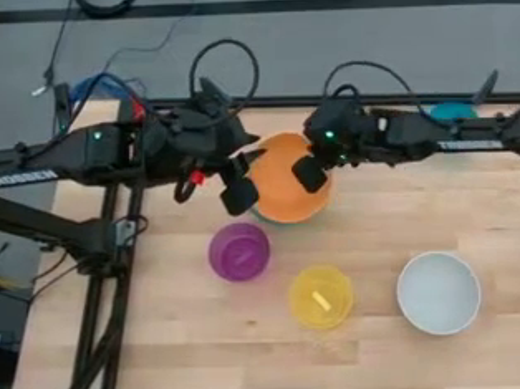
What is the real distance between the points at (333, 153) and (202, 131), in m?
0.308
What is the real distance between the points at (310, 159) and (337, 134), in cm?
11.2
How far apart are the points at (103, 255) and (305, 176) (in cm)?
37.2
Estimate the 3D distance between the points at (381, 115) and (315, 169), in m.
0.157
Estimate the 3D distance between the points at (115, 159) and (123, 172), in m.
0.020
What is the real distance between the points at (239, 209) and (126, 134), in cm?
18.2
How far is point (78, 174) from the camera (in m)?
0.646
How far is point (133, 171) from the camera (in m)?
0.641
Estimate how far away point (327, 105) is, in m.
0.833
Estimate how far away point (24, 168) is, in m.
0.646
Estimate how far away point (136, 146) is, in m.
0.655
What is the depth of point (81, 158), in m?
0.640
